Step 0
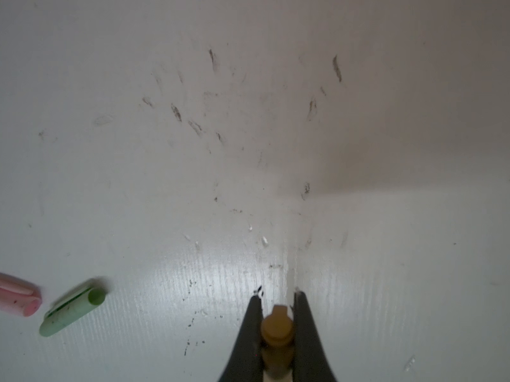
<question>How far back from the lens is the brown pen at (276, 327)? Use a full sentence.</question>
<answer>From the lens, the brown pen at (276, 327) is about 7.2 cm away.</answer>
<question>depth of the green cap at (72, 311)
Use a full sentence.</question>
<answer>In camera coordinates, the green cap at (72, 311) has a depth of 17.6 cm.</answer>
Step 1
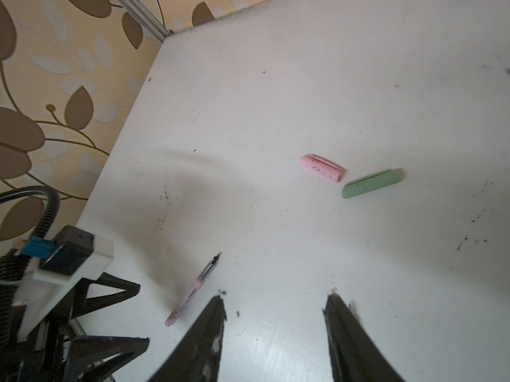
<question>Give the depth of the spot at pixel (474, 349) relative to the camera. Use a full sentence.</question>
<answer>The spot at pixel (474, 349) has a depth from the camera of 15.1 cm.</answer>
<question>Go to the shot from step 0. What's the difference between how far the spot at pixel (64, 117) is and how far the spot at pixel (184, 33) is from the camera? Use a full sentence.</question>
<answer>The depth of the spot at pixel (64, 117) exceeds that of the spot at pixel (184, 33) by 2.5 cm.</answer>
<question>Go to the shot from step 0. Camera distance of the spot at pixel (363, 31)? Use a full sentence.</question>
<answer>The camera is separated from the spot at pixel (363, 31) by 10.9 cm.</answer>
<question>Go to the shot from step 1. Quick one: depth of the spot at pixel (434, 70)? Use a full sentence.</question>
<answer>As far as I can tell, the spot at pixel (434, 70) is 22.3 cm from the camera.</answer>
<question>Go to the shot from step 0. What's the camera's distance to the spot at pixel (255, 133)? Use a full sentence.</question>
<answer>Looking through the camera, the spot at pixel (255, 133) is about 13.2 cm away.</answer>
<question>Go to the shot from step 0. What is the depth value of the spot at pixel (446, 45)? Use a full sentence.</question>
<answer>Seen from the camera, the spot at pixel (446, 45) lies at a depth of 10.3 cm.</answer>
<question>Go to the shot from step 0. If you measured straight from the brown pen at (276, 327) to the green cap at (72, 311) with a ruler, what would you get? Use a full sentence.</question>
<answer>As the crow flies, the brown pen at (276, 327) to the green cap at (72, 311) is 18.1 cm.</answer>
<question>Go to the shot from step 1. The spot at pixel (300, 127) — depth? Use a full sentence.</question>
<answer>Along the camera's viewing axis, the spot at pixel (300, 127) is 30.4 cm out.</answer>
